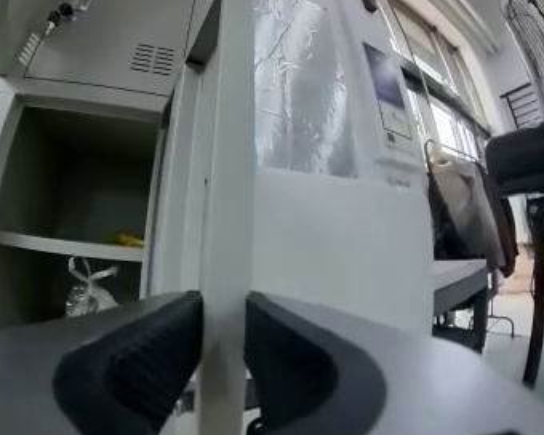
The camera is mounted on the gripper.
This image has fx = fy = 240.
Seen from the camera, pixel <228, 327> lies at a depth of 0.111 m.
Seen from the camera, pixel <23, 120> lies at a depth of 0.235 m.
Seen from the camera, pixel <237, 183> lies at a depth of 0.112 m.
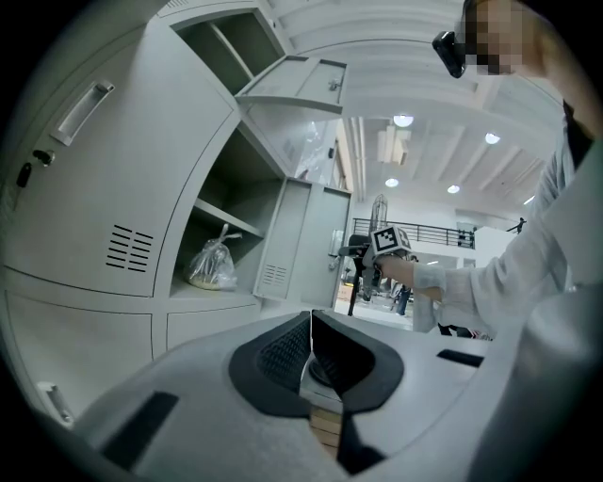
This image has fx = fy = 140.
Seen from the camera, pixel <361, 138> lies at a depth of 3.539 m.
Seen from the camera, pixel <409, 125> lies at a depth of 2.918 m.
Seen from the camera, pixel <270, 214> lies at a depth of 0.494 m.
